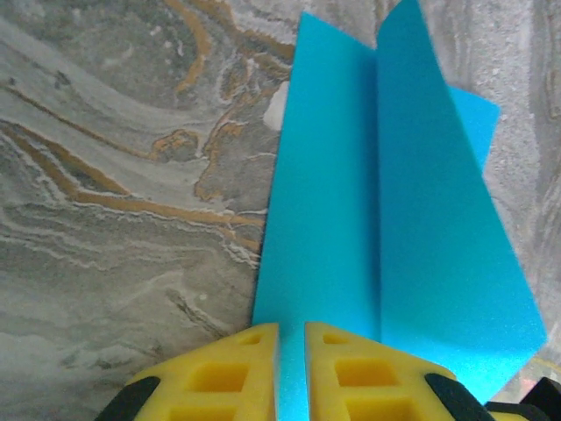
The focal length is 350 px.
Query: How far away from the viewer does the spot at (137,204) sit?
Options: 0.025 m | 0.042 m | 0.069 m | 0.113 m
Result: 0.069 m
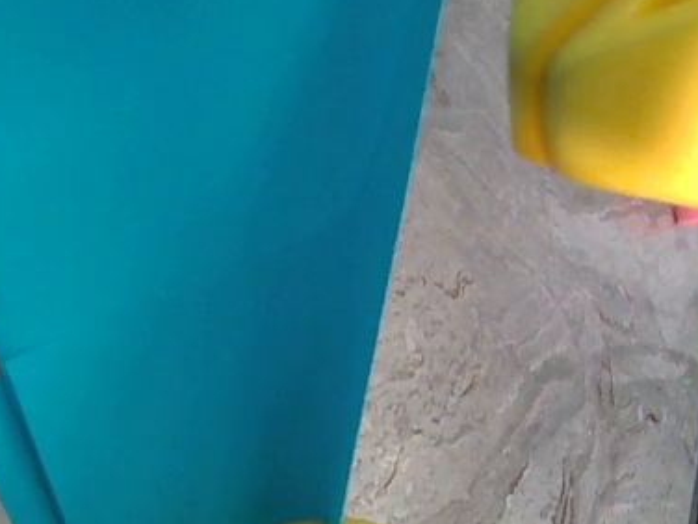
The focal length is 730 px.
Query: How far away from the viewer does the spot at (453,491) sit?
Options: 0.146 m | 0.325 m | 0.218 m | 0.098 m
Result: 0.146 m
